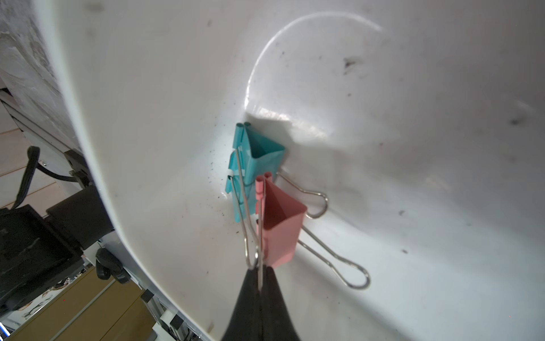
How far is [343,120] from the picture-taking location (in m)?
0.074

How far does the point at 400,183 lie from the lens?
77 millimetres

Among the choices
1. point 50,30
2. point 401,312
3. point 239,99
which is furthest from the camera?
point 401,312

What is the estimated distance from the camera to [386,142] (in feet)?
0.234

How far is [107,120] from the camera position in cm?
5.7

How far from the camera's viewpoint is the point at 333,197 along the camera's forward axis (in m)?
0.097

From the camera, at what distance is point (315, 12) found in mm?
62

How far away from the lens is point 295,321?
0.062 metres

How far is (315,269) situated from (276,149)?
86mm

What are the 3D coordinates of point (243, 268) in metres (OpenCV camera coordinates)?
(-0.011, 0.059, 0.121)

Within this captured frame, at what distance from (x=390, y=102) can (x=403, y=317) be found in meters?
0.120

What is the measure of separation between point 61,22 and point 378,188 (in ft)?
0.356

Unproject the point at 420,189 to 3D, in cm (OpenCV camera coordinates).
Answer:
(6.2, 0.8, 7.4)

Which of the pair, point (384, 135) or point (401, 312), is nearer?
point (384, 135)

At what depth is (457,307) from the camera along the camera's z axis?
9.1 cm

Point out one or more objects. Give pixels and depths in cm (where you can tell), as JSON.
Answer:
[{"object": "teal clip", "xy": [260, 153], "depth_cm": 9.1}, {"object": "pink clip", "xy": [280, 227]}]

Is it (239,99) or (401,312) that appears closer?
(239,99)

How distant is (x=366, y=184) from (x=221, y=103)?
0.072m
